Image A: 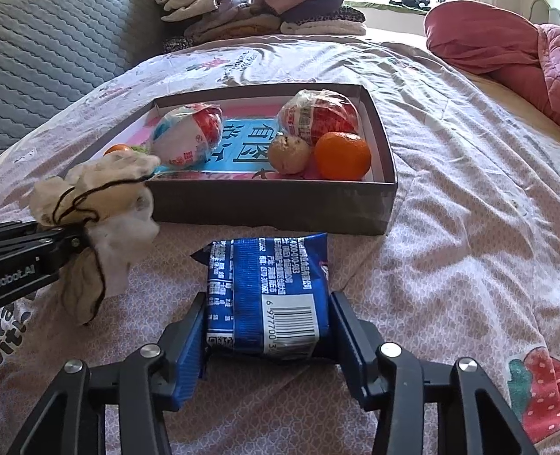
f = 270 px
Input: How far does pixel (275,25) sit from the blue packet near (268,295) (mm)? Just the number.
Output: 1314
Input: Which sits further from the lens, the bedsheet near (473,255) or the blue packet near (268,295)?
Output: bedsheet
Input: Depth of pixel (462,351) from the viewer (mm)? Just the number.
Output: 97
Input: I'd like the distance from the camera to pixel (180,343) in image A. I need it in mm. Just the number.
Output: 79
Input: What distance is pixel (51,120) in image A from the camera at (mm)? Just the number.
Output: 516
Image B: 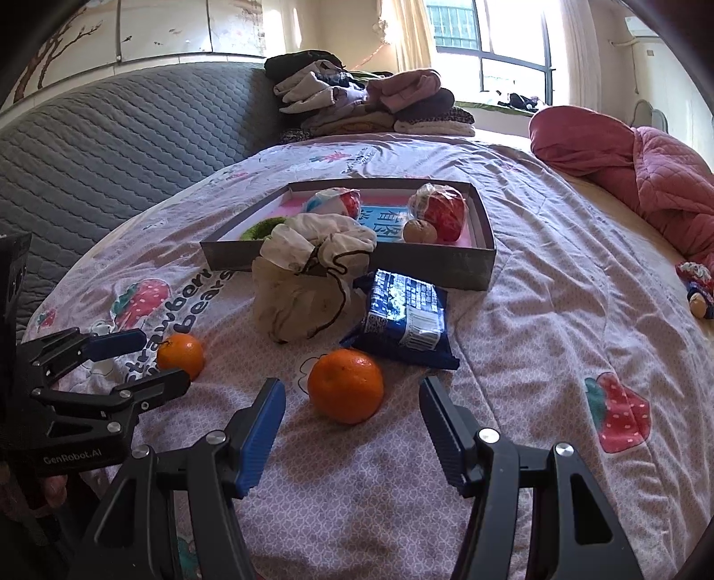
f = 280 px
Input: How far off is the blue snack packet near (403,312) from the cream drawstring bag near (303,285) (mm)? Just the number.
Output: 72
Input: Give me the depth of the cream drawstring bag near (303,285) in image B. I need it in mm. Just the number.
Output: 185
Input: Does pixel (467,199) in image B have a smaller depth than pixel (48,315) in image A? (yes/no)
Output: No.
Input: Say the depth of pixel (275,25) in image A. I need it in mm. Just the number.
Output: 1005
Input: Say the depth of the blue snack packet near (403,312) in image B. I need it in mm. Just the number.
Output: 156
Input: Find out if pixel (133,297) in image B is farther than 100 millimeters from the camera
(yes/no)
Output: Yes.
